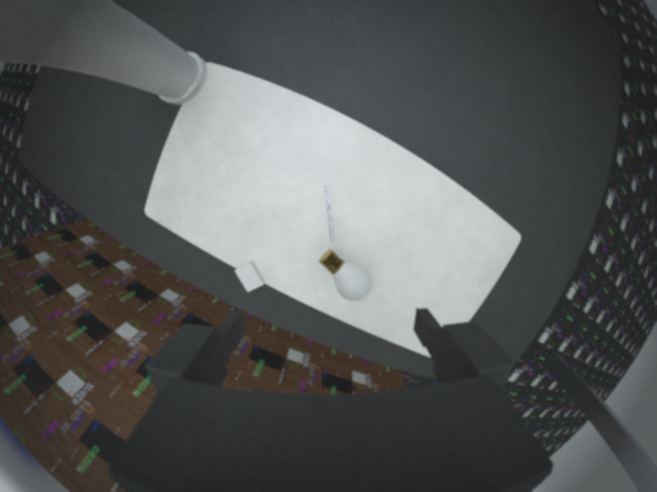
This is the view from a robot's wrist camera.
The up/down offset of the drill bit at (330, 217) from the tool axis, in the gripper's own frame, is 0.018 m up.
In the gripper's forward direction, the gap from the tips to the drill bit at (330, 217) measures 0.251 m.
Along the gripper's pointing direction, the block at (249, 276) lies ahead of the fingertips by 0.248 m.
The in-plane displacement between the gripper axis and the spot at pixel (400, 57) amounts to 0.106 m to the right and 0.264 m up.
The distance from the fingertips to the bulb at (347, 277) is 0.222 m.
